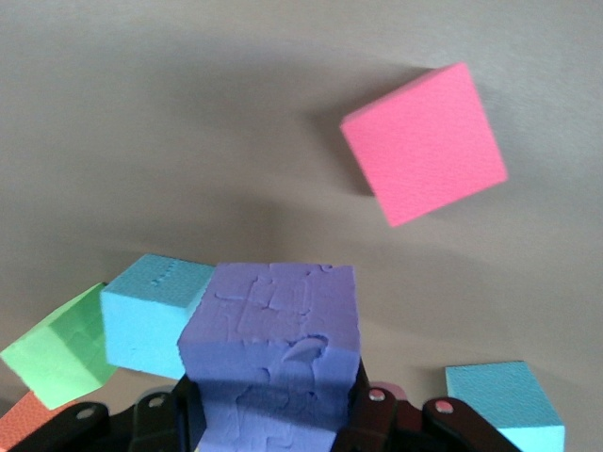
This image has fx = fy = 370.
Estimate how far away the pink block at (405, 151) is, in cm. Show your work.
True size ≈ 6.1 cm
Edges: (362, 170), (486, 118)
Apparent size = √((486 − 362)² + (170 − 118)²) = 134 px
Distance from the camera = focal length × true size ÷ apparent size = 370 × 6.1 ÷ 134 = 16.8 cm
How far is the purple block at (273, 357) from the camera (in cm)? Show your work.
True size ≈ 5.9 cm
Edges: (182, 357), (359, 357)
Apparent size = 359 − 182 = 177 px
Distance from the camera = focal length × true size ÷ apparent size = 370 × 5.9 ÷ 177 = 12.3 cm
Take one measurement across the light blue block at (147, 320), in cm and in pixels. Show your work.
True size ≈ 8.3 cm
Edges: (137, 370), (162, 256)
Apparent size = √((162 − 137)² + (370 − 256)²) = 117 px
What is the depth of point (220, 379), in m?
0.125
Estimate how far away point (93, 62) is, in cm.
23.7
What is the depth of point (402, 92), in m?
0.168
